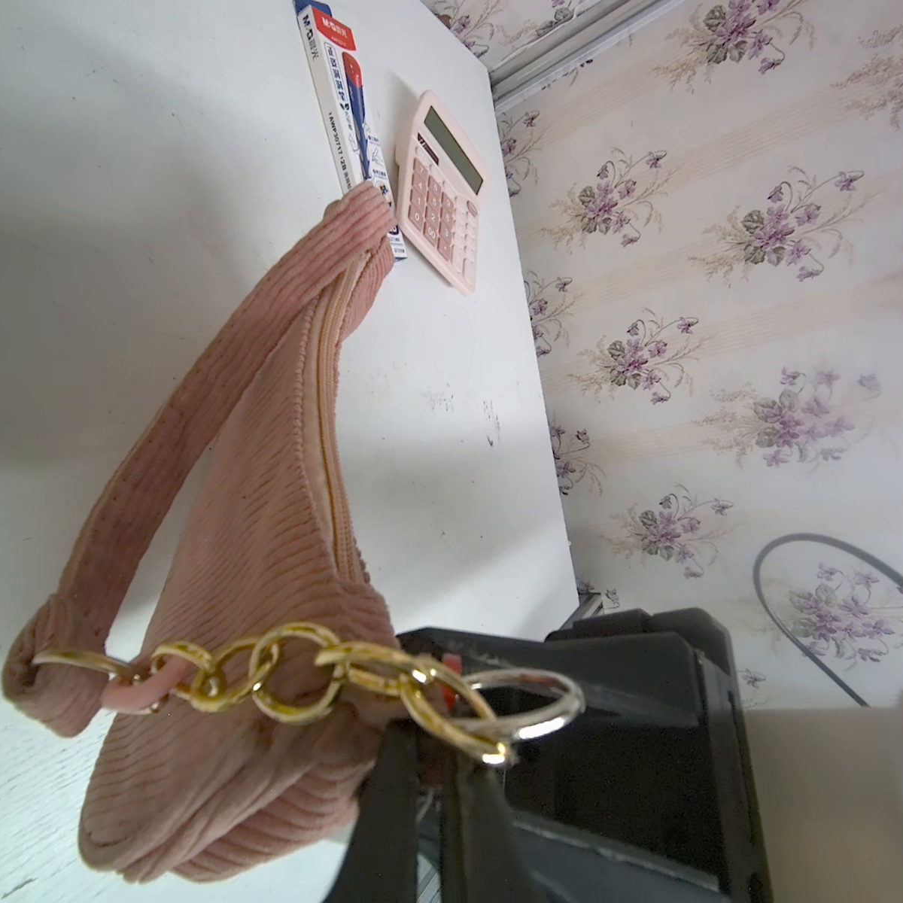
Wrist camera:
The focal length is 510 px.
Across and up/down, how far is the pink corduroy bag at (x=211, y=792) from where the TCP is pointing?
Left 4.7 cm, down 2.0 cm.
